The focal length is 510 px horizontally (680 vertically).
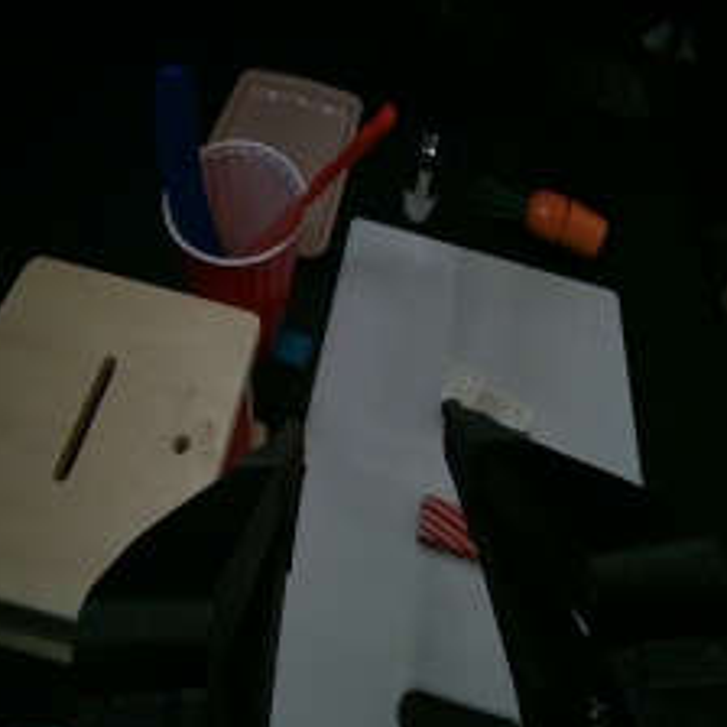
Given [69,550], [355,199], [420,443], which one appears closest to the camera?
[69,550]

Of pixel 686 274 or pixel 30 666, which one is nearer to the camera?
pixel 30 666

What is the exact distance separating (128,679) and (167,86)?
0.26m

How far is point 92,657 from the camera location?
0.228 feet

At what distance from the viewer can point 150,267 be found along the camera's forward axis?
43.9 cm

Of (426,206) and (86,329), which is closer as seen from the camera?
(86,329)

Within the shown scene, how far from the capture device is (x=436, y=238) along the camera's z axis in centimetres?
48.6

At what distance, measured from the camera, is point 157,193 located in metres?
0.48

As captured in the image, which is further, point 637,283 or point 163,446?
point 637,283

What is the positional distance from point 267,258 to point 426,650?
0.21m

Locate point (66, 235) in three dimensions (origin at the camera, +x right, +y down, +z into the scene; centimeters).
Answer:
(-26.3, -8.5, 44.8)

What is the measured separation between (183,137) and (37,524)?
0.17 metres

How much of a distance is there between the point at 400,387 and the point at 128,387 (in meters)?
0.21

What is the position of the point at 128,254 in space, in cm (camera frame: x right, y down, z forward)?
(-20.6, -7.2, 44.4)

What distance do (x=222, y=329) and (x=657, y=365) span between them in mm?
373

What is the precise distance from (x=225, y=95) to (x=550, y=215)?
0.36m

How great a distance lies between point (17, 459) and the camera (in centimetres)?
23.6

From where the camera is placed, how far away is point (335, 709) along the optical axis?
30.3cm

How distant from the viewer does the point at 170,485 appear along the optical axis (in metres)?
0.24

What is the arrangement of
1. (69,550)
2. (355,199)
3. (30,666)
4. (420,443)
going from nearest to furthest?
(69,550)
(30,666)
(420,443)
(355,199)

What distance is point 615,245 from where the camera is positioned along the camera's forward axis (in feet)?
1.66

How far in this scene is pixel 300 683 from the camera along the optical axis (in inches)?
12.09

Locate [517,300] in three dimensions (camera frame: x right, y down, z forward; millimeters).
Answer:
(140, -43, 460)
